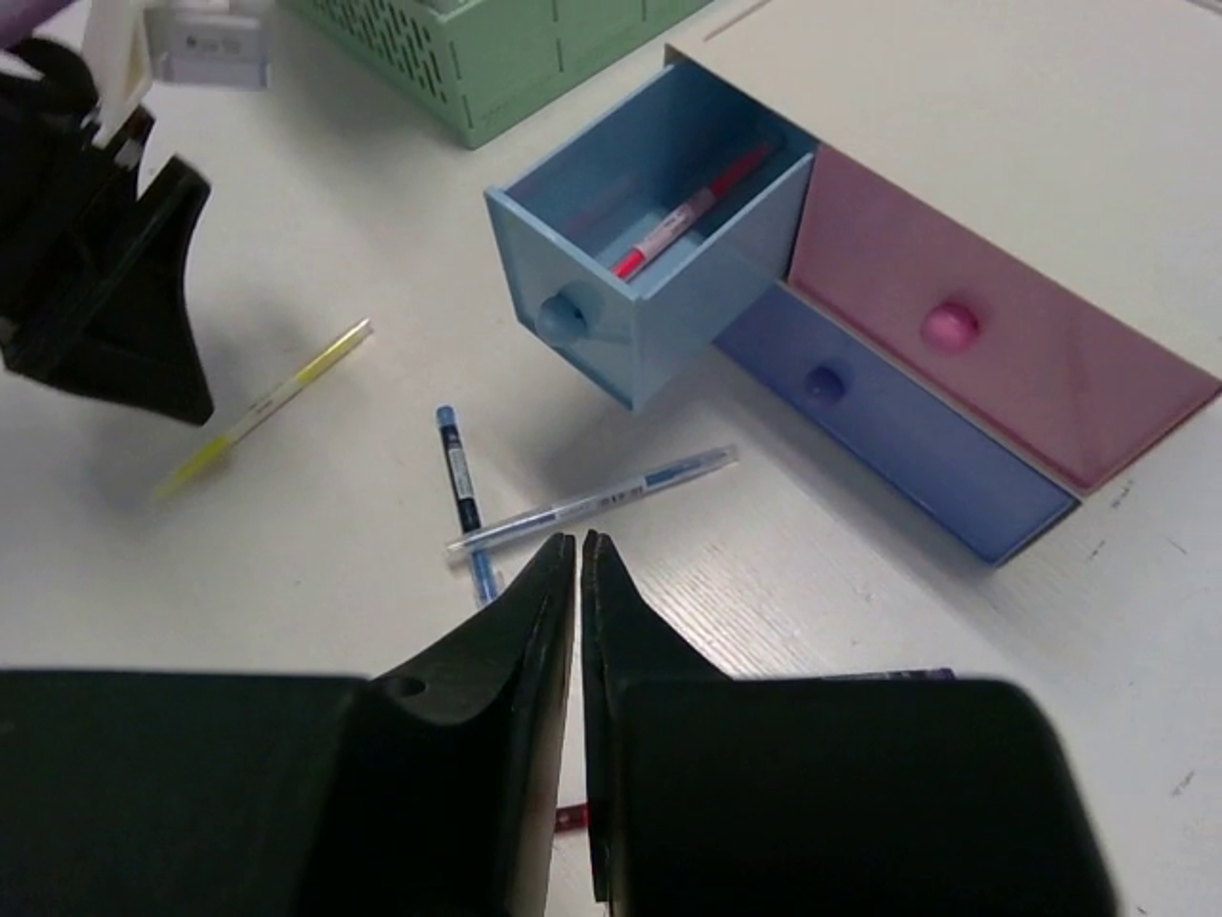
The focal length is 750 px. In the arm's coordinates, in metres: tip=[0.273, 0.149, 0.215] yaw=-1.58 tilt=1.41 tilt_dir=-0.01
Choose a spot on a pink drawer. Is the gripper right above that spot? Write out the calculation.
Pink drawer: pixel (974, 344)
Where the gripper would land: (609, 741)
Error right in the picture ≈ 0.139 m
Error up in the picture ≈ 0.119 m
Picture right, in the arm's axes = (cos(yaw), sin(yaw)) = (cos(-1.58), sin(-1.58)) = (-0.009, -1.000)
Picture up, in the arm's axes = (-sin(yaw), cos(yaw)) = (1.000, -0.009)
Move = error right * picture right + error up * picture up = 0.139 * (-0.009, -1.000) + 0.119 * (1.000, -0.009) = (0.118, -0.140) m
New position = tip + move = (0.273, 0.149) + (0.118, -0.140) = (0.391, 0.009) m
Length of the move = sqrt(0.118^2 + (-0.140)^2) = 0.183 m
Lined up (within 0.02 m)? 0.183 >= 0.02, so no
